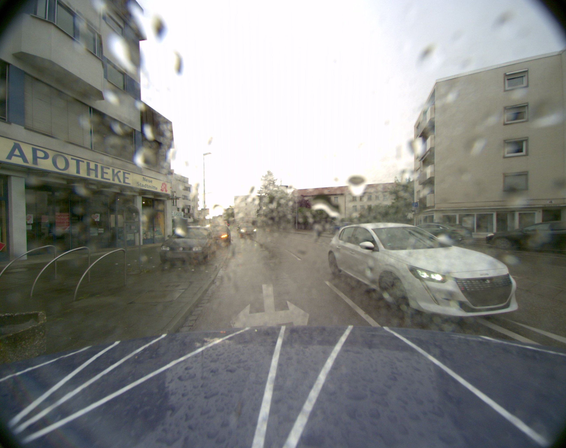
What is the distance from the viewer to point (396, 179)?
33.6 meters

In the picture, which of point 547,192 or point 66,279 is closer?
point 66,279

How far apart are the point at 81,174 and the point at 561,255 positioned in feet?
72.8

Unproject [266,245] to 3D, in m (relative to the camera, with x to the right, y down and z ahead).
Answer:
(-1.28, 1.40, 14.33)

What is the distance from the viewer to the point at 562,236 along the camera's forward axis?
344 inches

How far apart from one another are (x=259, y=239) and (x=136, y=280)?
44.9 feet

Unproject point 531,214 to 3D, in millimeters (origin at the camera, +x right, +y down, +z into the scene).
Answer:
(20502, -966, 16479)

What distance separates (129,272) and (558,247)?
1759 cm

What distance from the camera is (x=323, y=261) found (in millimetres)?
8240

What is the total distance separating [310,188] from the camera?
62.6 m

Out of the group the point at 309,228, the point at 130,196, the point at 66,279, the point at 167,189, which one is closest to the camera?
the point at 66,279

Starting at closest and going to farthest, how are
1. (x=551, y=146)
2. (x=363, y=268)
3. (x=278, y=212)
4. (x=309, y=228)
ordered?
(x=363, y=268)
(x=551, y=146)
(x=309, y=228)
(x=278, y=212)

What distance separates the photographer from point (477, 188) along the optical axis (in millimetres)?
17255

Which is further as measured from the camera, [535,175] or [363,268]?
[535,175]

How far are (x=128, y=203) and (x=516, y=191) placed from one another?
3064 centimetres

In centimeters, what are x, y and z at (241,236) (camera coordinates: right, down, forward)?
(-460, 114, 2149)

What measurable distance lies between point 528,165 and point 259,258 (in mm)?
22812

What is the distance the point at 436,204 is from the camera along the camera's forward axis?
1864cm

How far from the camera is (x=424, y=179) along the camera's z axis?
2269cm

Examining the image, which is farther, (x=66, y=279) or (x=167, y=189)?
(x=167, y=189)

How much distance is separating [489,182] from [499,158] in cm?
205

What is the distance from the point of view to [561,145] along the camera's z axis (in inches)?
600

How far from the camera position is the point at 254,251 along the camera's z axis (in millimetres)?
11365
